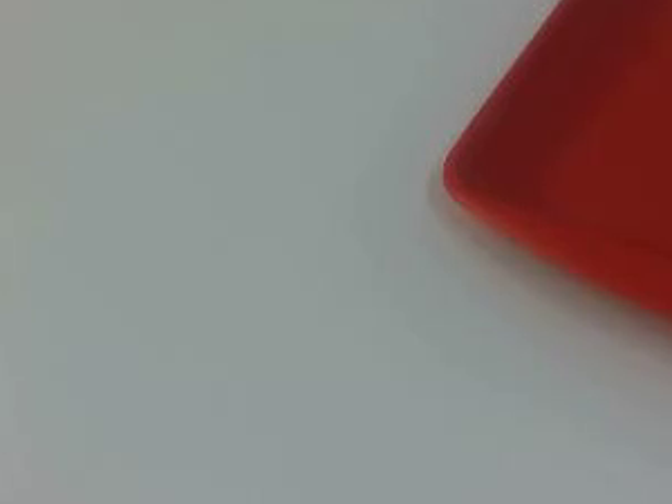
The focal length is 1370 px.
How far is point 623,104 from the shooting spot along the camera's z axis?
580mm

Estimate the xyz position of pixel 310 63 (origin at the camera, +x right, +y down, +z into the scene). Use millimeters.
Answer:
(-11, -82, 602)

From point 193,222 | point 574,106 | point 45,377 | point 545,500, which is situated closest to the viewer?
point 545,500

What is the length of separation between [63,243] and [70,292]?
0.026 m

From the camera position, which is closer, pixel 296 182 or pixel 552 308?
pixel 552 308

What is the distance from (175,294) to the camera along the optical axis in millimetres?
514

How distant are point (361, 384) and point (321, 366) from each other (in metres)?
0.016

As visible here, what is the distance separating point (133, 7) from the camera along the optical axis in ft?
2.062

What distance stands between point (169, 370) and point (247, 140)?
12.3 cm

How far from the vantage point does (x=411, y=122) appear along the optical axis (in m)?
0.578

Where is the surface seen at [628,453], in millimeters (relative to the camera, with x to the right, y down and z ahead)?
(98, 68, 469)

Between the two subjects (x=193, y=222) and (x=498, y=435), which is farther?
(x=193, y=222)

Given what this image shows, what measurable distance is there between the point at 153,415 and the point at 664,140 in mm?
238

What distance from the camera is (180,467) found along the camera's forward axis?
46.3 centimetres

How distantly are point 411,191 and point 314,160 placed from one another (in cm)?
4.3

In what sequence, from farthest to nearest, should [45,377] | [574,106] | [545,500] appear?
[574,106] > [45,377] > [545,500]

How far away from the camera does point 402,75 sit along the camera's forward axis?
59.8 cm

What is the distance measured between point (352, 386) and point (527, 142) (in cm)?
13.8

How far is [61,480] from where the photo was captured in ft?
1.505

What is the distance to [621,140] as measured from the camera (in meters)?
0.566

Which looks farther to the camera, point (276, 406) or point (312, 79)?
point (312, 79)

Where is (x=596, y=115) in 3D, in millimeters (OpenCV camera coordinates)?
(107, -56, 576)

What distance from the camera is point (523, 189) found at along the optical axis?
0.545m
